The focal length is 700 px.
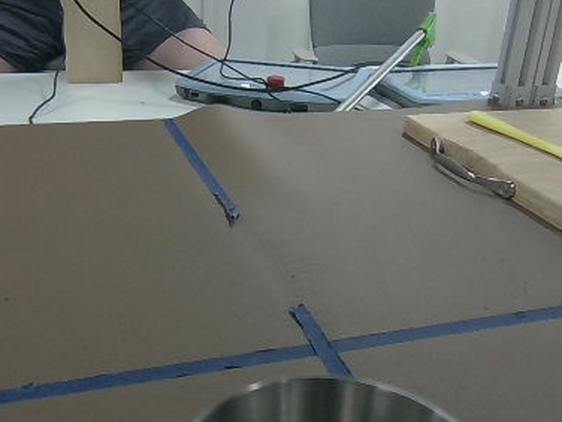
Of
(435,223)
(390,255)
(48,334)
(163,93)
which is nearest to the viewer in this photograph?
(48,334)

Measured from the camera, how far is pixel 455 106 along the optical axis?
753mm

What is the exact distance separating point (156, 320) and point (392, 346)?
0.388ft

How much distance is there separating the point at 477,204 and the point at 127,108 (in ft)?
2.348

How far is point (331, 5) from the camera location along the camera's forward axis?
236.7 cm

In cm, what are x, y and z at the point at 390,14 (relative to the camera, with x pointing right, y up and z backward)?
(37.0, 66.1, -240.6)

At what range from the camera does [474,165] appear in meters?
0.569

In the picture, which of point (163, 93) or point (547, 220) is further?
point (163, 93)

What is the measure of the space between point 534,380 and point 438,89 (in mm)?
931

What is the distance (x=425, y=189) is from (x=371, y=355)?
238 millimetres

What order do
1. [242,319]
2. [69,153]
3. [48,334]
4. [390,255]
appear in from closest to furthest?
[48,334] → [242,319] → [390,255] → [69,153]

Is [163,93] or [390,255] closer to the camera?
[390,255]

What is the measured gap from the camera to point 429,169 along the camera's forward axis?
582mm

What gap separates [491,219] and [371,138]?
0.188 metres

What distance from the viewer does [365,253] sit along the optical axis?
430mm

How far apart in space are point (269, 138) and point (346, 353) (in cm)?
33.9

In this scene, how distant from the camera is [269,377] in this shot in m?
0.308

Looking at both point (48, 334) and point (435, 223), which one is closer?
point (48, 334)

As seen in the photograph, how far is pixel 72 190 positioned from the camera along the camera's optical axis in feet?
1.640

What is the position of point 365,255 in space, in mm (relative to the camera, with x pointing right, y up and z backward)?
(52, -27, -428)

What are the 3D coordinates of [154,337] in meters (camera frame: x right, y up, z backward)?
(-0.061, -0.061, -0.332)

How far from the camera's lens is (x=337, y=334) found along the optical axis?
34.4 cm

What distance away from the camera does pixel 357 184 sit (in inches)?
21.27
